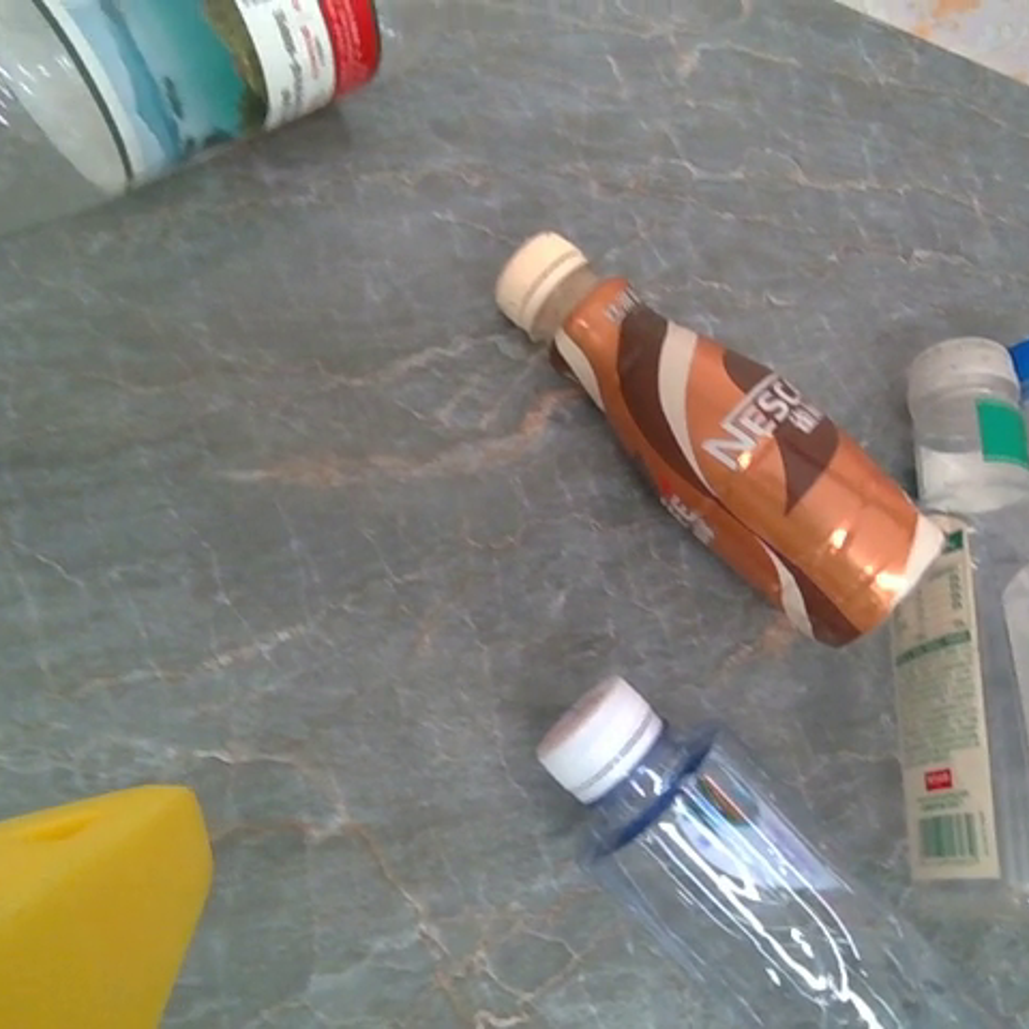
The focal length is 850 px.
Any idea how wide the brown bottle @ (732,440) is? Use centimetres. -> Roughly 5 centimetres
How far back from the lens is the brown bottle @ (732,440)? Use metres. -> Roughly 0.25 metres
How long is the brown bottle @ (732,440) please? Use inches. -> Roughly 6 inches
